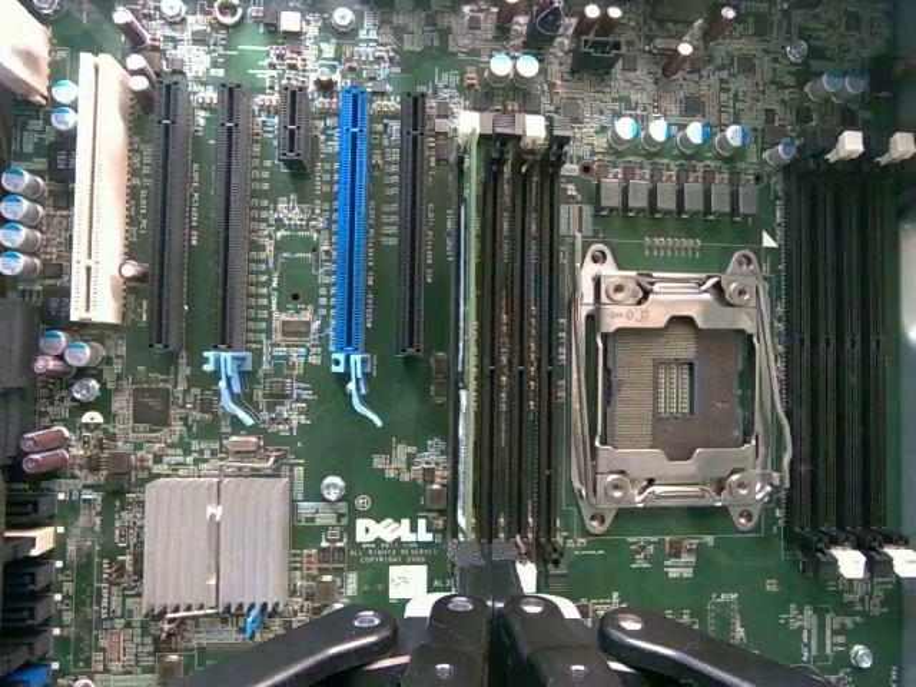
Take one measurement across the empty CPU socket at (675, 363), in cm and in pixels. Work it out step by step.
True span ~ 8.3 cm
Opposite edges: (674, 274), (677, 504)
Apparent span = sqrt((677 - 674)**2 + (504 - 274)**2) = 230 px
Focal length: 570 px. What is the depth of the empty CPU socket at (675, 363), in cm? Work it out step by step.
Distance = focal length * true span / apparent span = 570 * 8.3 / 230 = 20.6 cm
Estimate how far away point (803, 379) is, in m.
0.207
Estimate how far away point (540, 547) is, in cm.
19.4
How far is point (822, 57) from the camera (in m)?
0.215
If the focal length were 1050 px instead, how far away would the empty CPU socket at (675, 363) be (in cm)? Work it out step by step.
Distance = focal length * true span / apparent span = 1050 * 8.3 / 230 = 37.9 cm
